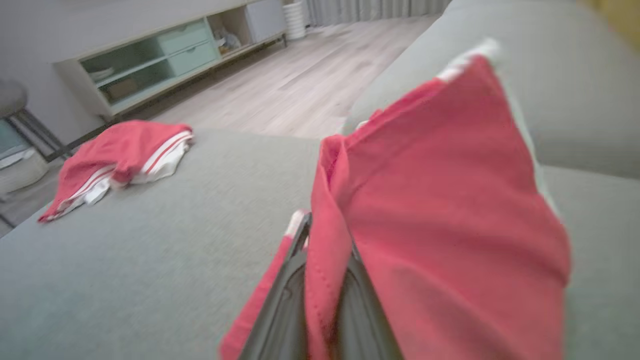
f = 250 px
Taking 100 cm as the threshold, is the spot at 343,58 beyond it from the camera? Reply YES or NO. YES
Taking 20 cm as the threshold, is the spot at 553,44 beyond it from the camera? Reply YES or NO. YES
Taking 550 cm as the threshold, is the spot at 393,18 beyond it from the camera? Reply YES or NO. NO
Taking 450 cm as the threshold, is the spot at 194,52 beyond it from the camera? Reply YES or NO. NO
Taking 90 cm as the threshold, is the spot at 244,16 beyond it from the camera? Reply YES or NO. YES
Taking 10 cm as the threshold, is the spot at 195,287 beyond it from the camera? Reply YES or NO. YES
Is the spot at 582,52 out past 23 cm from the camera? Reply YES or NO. YES
